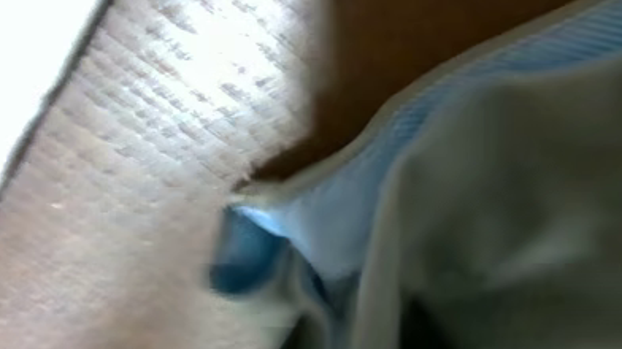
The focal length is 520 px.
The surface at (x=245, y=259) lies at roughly 0.097 metres from the camera.
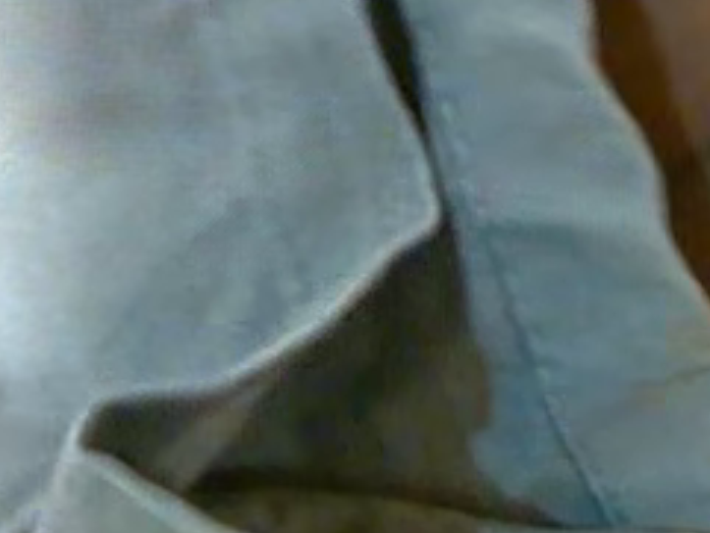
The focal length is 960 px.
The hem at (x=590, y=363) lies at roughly 0.083 metres from the camera.
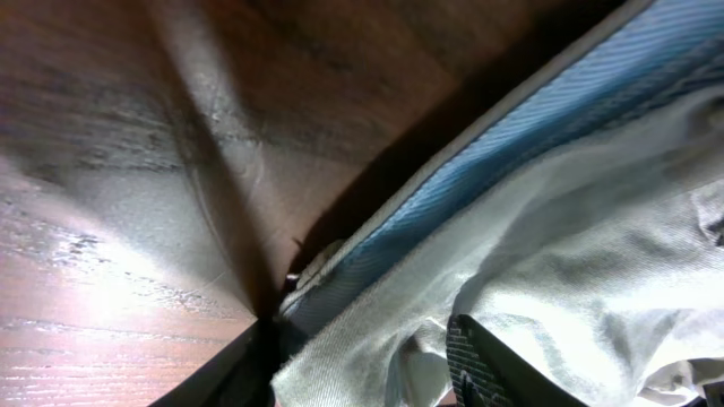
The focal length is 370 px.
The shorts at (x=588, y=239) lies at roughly 0.097 metres from the camera.
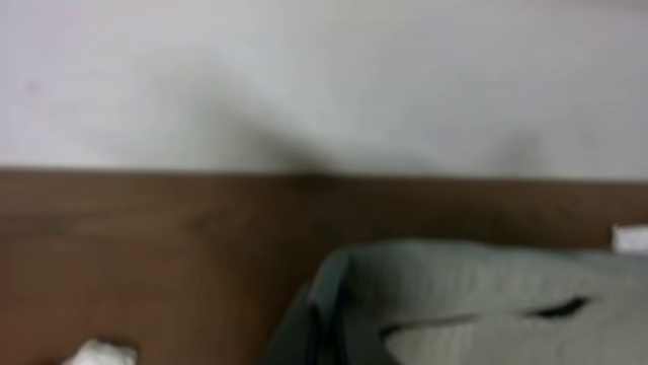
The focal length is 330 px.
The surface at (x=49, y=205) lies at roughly 0.487 metres from the camera.
